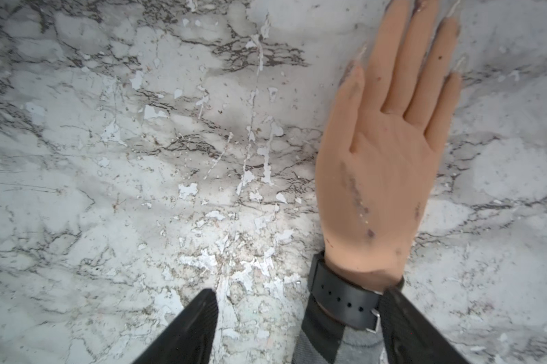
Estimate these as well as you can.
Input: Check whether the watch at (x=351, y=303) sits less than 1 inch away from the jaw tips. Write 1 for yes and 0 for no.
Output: 0
